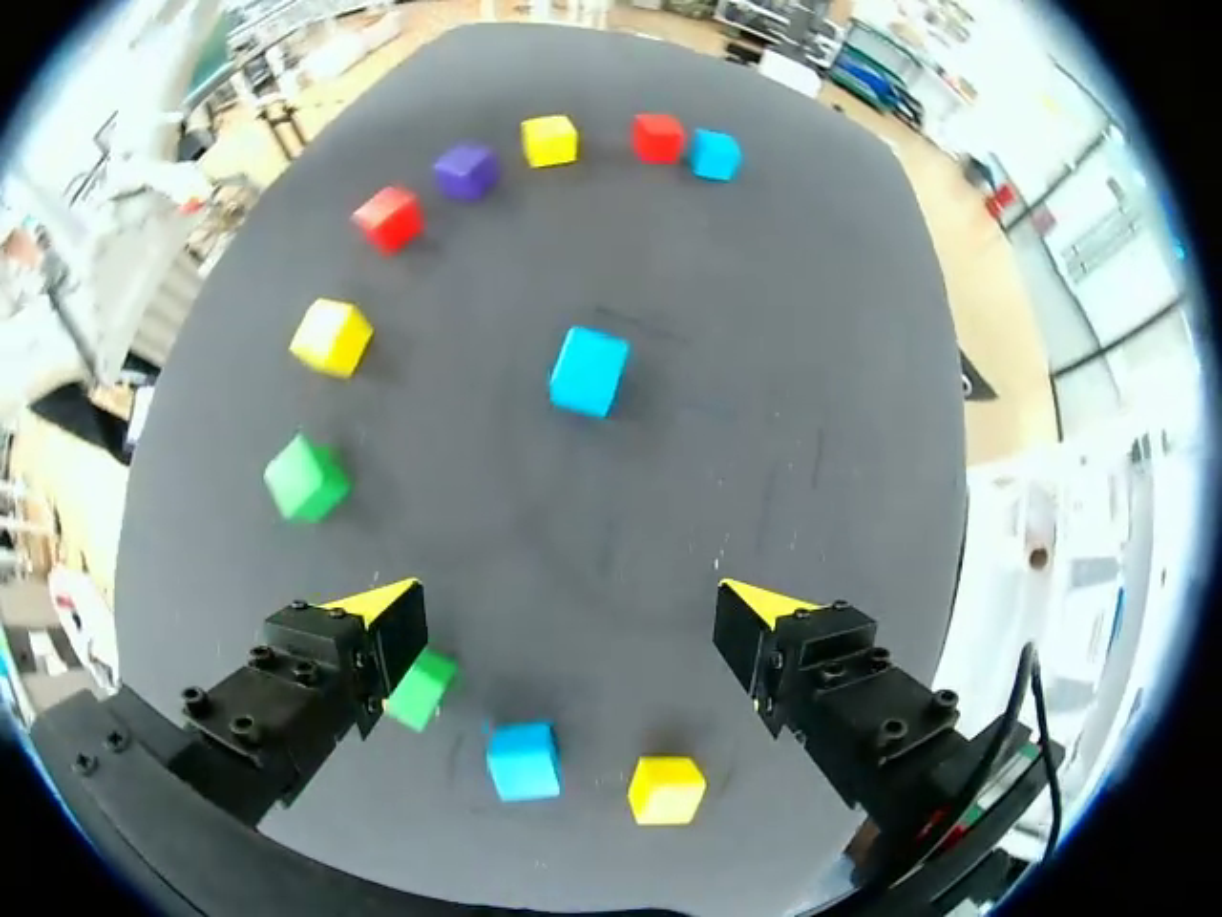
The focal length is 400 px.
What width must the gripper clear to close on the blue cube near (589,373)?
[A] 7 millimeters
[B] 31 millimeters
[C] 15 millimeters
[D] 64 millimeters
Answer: B
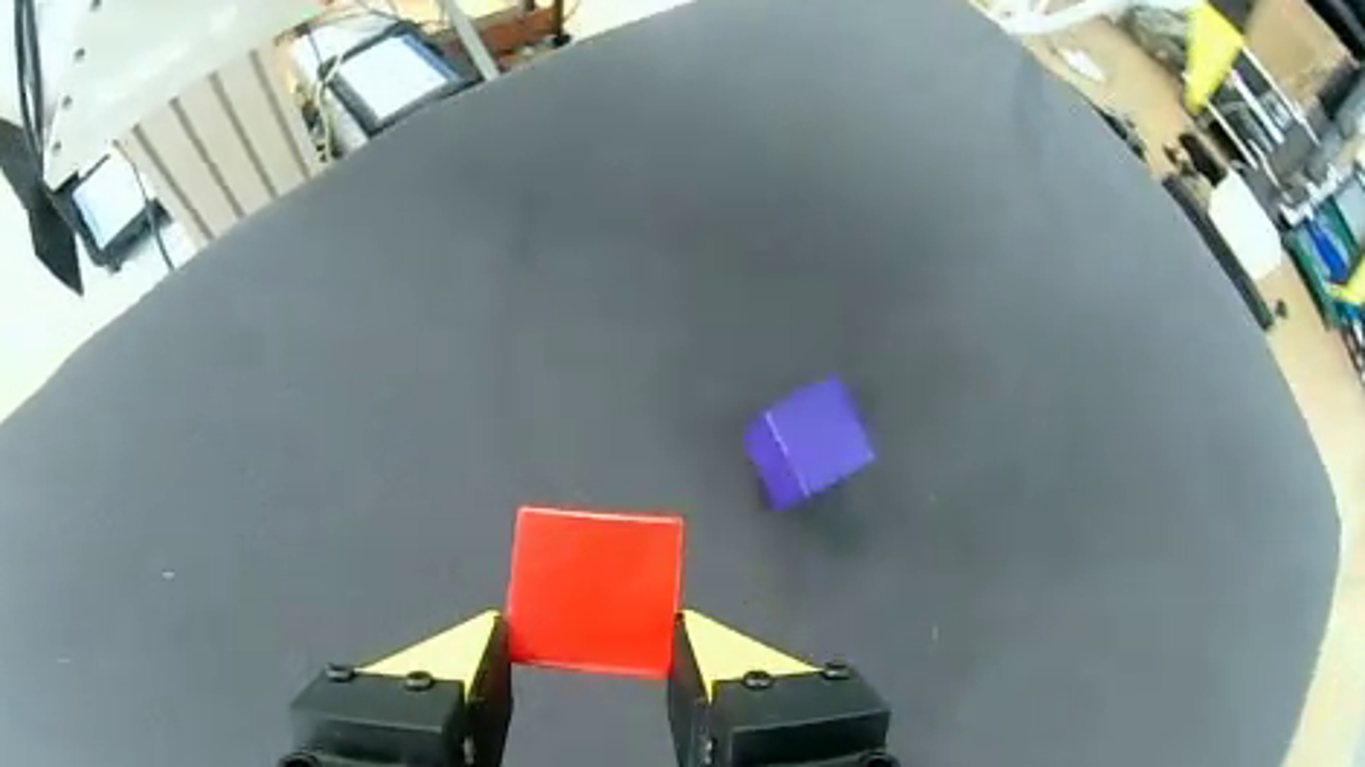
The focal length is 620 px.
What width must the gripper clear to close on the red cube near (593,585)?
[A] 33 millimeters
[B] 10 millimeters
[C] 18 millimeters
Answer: A
